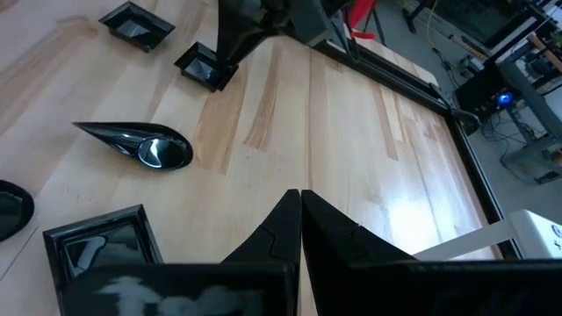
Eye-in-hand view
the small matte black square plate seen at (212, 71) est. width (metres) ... 0.062
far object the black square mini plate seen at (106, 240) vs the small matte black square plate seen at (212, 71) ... small matte black square plate
